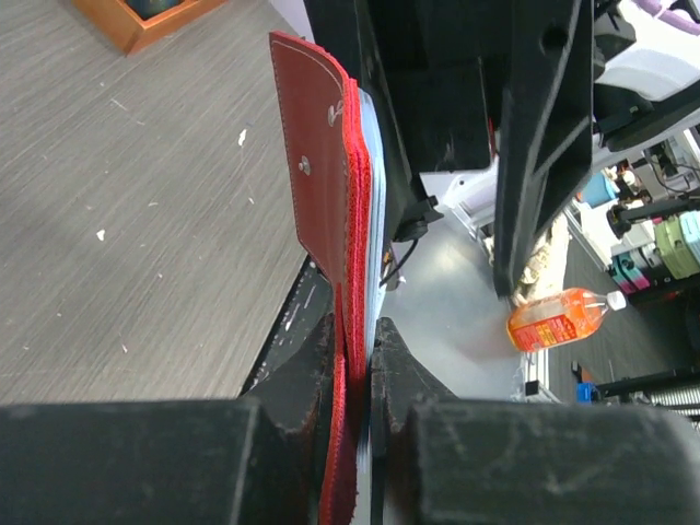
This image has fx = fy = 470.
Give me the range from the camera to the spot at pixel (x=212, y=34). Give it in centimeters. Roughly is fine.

It's about 63 centimeters away.

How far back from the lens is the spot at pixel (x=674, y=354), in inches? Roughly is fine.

The camera is 212 inches from the spot at pixel (x=674, y=354).

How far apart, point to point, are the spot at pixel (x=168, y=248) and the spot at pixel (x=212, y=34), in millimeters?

Estimated: 333 millimeters.

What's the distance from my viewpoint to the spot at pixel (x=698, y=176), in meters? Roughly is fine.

Its depth is about 0.91 meters.

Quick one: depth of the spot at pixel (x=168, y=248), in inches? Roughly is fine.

It's roughly 19 inches from the lens.

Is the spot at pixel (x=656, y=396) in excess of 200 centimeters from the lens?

yes

